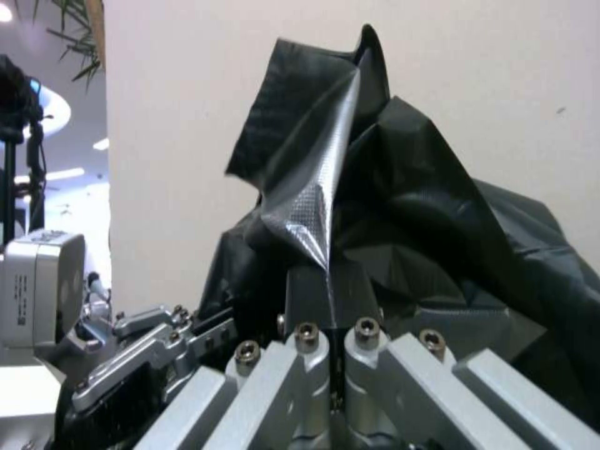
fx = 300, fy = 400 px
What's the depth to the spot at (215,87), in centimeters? It's 48.1 centimeters away.
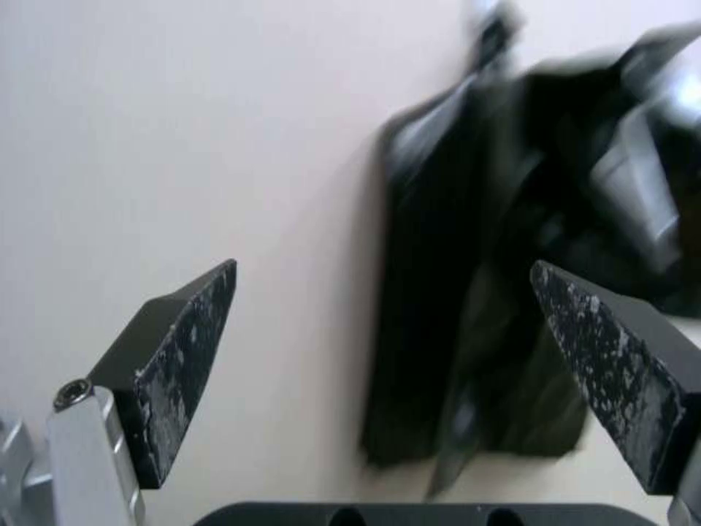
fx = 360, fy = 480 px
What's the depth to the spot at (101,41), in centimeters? It's 36.3 centimeters away.
